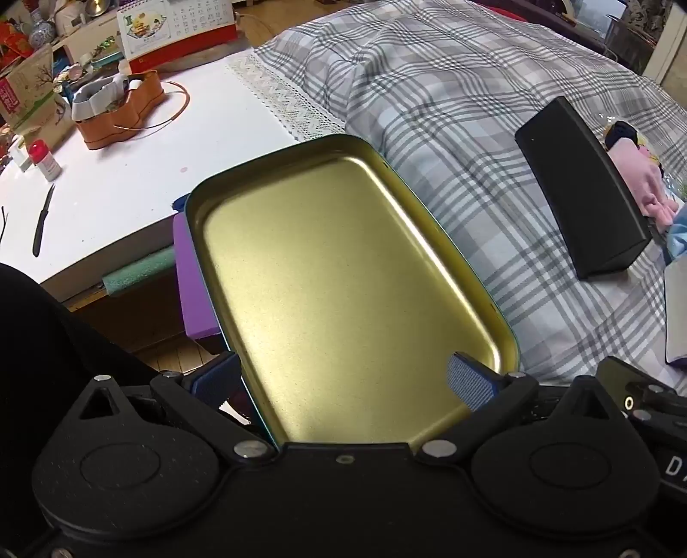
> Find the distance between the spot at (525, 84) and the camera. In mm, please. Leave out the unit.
331
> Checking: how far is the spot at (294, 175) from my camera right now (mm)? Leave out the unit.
326
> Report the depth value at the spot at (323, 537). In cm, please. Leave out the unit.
3.8
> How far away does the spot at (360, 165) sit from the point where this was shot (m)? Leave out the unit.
0.332
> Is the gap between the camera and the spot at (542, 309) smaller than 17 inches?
yes
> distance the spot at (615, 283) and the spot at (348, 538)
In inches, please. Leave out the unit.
10.9
